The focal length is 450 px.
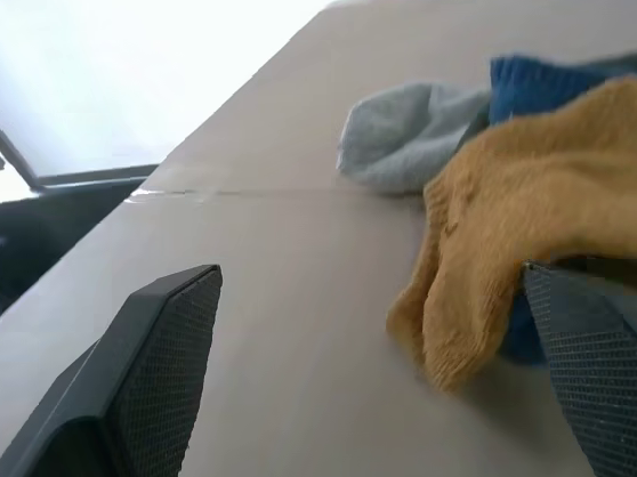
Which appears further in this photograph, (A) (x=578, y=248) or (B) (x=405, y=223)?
(B) (x=405, y=223)

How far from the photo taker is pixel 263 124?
38.9cm

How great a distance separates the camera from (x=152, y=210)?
330mm

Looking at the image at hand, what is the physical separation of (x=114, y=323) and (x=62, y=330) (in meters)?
0.210

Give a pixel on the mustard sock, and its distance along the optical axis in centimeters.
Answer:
(535,217), 11.2 centimeters

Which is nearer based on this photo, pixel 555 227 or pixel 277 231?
pixel 555 227

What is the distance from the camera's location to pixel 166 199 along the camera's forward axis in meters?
0.338

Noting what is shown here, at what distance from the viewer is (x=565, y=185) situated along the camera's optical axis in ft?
0.382

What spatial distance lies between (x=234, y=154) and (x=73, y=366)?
31.0 cm

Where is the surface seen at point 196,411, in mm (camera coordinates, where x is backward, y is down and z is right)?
(-87, 34, -23)

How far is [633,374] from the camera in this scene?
0.065 meters

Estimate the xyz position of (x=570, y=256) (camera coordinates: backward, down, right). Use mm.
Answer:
(-107, 4, 62)

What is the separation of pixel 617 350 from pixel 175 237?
26.0 cm

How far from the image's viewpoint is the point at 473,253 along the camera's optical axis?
0.128 meters

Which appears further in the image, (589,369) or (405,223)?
(405,223)

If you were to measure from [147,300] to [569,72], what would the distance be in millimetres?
183

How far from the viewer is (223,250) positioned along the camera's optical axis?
0.260m

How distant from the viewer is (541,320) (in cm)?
9.5
